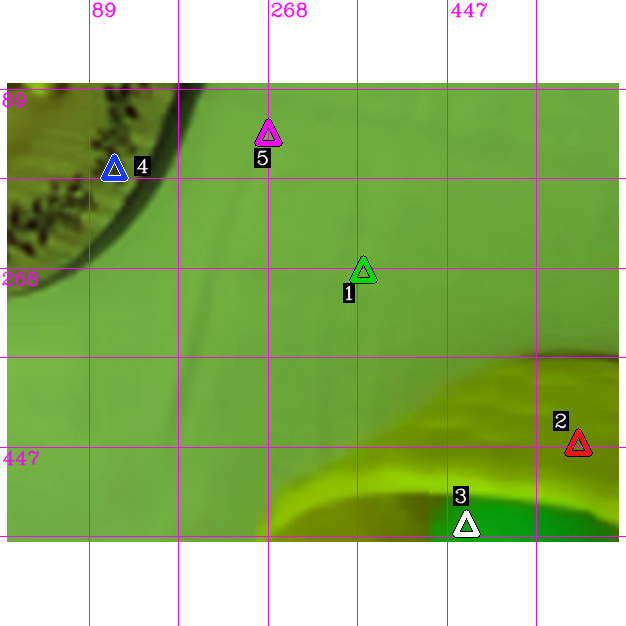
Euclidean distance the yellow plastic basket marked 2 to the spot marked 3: 7.8 centimeters
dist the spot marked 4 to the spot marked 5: 6.7 centimeters
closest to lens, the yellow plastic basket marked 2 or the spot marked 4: the yellow plastic basket marked 2
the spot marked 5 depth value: 40.6 centimeters
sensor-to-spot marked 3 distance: 36.7 centimeters
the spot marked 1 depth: 41.2 centimeters
